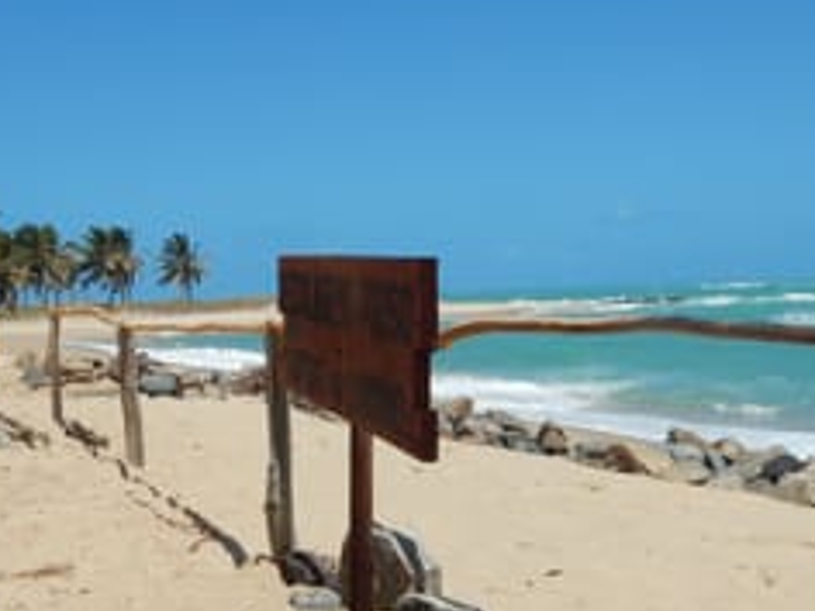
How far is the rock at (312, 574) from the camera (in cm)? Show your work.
Endpoints: (276, 562), (340, 573)
Real size: about 27.8 cm
Apparent size = sqrt((340 - 276)^2 + (573 - 562)^2) = 65 px
Focal length: about 1140 px
Distance from the camera = focal length * real size / apparent size = 1140 * 27.8 / 65 = 487.6 cm
